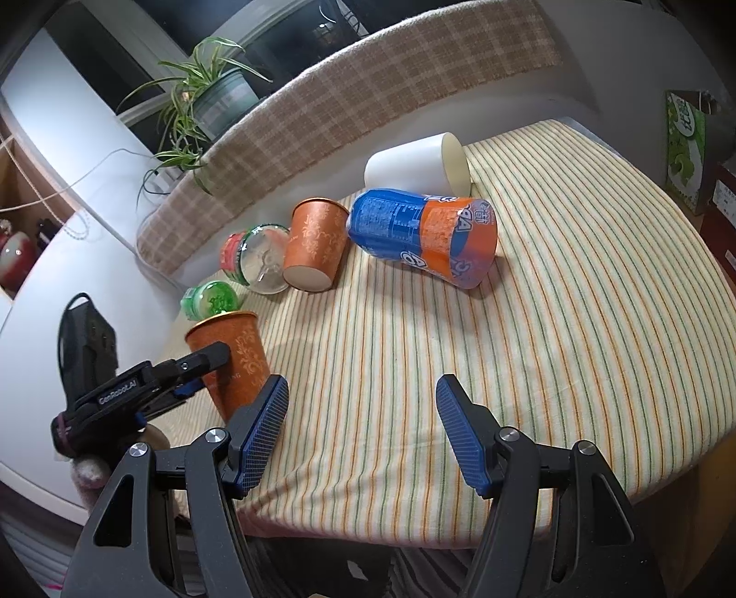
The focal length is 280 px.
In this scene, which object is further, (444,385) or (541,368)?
(541,368)

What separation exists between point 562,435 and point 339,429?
0.490 ft

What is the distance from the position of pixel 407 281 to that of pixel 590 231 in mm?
164

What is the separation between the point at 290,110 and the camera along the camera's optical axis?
32.3 cm

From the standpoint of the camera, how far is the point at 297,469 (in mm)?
183

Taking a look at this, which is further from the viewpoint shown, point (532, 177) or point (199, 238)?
point (199, 238)

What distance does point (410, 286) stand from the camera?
235mm

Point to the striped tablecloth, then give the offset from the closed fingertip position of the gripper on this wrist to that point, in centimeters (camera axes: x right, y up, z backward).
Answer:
(574, 300), offset (13.8, 4.0, -1.9)

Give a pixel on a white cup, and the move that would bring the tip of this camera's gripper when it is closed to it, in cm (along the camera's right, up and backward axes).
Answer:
(419, 165), offset (4.9, 16.0, -9.6)

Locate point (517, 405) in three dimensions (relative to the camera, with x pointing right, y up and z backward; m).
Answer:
(0.089, -0.057, -0.138)

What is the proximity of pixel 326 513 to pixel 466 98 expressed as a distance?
48.6 cm

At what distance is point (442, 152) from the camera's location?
0.210 m

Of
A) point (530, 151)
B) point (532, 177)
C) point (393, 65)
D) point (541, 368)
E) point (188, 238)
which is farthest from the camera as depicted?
point (188, 238)

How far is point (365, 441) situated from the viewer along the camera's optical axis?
0.176m

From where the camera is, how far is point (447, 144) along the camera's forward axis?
217mm

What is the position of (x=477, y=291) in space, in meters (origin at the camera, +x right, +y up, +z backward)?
(0.084, 0.010, -0.196)

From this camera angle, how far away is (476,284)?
19.4 cm

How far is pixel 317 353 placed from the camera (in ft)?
0.813

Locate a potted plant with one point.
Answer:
[207,101]

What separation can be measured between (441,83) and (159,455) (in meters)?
0.447
